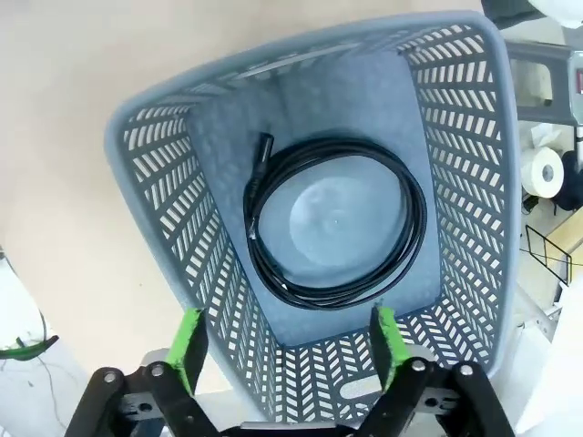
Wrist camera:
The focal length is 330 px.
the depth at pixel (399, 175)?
0.282m.
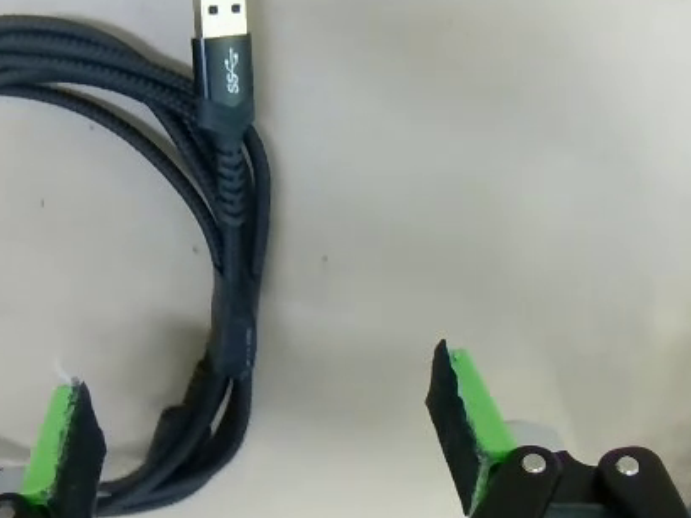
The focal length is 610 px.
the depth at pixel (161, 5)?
0.139m.
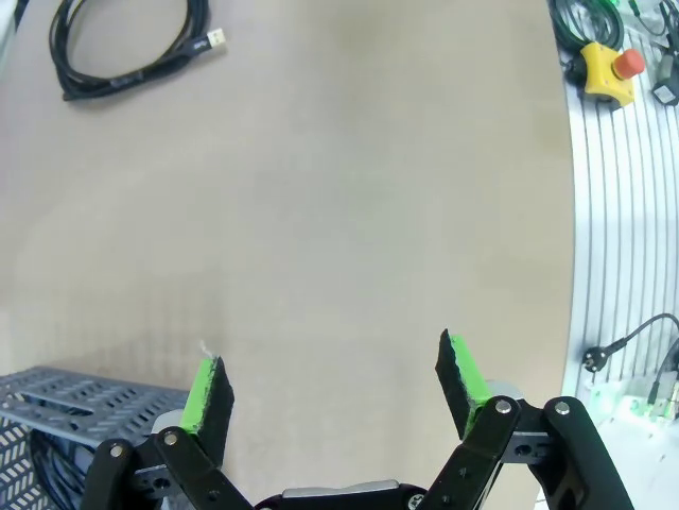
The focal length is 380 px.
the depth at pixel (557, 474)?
0.080m.
